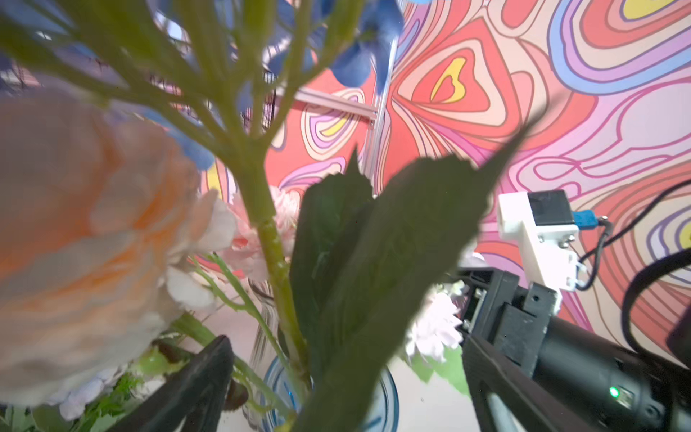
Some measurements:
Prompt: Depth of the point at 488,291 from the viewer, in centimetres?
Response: 15.8cm

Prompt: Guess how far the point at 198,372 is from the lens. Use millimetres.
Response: 78mm

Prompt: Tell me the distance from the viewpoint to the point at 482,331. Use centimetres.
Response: 15.0cm

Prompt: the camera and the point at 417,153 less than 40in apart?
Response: yes

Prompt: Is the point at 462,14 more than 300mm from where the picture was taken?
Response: yes

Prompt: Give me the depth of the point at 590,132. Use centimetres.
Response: 42.1cm

